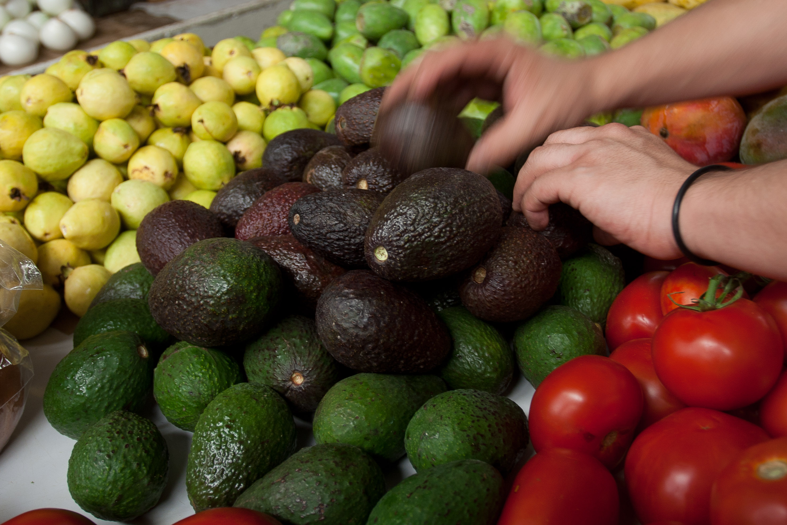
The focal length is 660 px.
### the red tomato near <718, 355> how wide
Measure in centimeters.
Close to 7.7cm.

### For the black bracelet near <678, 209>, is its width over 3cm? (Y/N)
Y

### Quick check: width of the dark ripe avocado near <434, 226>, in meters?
Probably around 0.071m.

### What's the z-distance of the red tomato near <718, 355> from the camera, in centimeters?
Maybe 38.6cm.

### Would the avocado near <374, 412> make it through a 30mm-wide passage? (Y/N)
N

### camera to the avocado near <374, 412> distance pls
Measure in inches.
17.1in from the camera.

